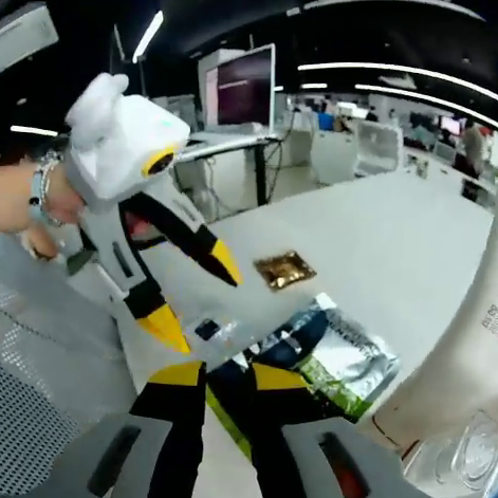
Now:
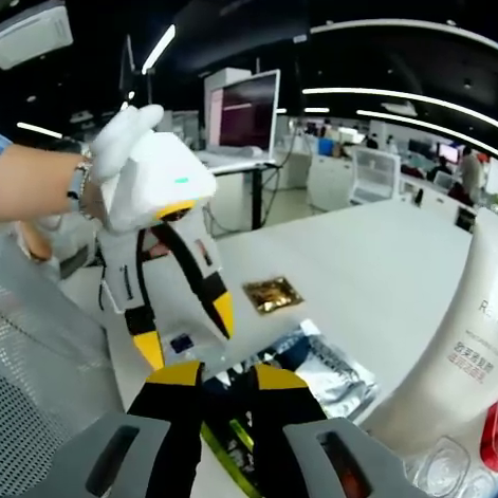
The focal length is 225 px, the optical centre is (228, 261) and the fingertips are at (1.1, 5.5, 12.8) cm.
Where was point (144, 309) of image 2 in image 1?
[149, 285]
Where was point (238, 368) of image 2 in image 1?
[255, 348]
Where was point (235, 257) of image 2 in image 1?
[243, 234]
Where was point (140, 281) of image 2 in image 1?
[136, 257]
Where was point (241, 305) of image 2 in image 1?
[253, 282]
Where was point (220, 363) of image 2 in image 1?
[235, 343]
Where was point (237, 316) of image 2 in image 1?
[249, 293]
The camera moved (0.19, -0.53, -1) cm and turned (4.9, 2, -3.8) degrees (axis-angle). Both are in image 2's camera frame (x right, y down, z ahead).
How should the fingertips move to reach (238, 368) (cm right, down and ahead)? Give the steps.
Same point in image 1: (255, 348)
Lens distortion: small
Corrected for the turn = (255, 348) rotated by (-4.9, -2, 3.8) degrees = (241, 372)
Parallax in y = 372 - 368 = 4 px, too small to triangulate
Estimated depth ≈ 19.7 cm
Right of the camera ≈ 0.9 cm
Down from the camera ≈ 10.2 cm
Offset = (right, down, depth) - fingertips = (0.9, 10.2, 19.7) - (1.1, 5.5, 12.8) = (-0.2, 4.7, 6.9) cm
Would the fingertips close on that exact spot? no
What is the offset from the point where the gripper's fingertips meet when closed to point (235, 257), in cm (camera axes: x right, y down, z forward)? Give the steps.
Same point in image 1: (243, 234)
Lens distortion: small
Corrected for the turn = (243, 234) rotated by (-4.9, -2, 3.8) degrees = (236, 254)
Parallax in y = 254 - 257 = -3 px, too small to triangulate
Estimated depth ≈ 38.2 cm
Right of the camera = (x - centre x) * depth / focal length = (235 - 228) * 38.2 / 225 = 1.2 cm
Down from the camera = (y - centre y) * depth / focal length = (257 - 261) * 38.2 / 225 = -0.7 cm
Offset = (right, down, depth) - fingertips = (1.2, -0.7, 38.2) - (1.1, 5.5, 12.8) = (0.1, -6.2, 25.4) cm
Would the fingertips close on that exact spot? no
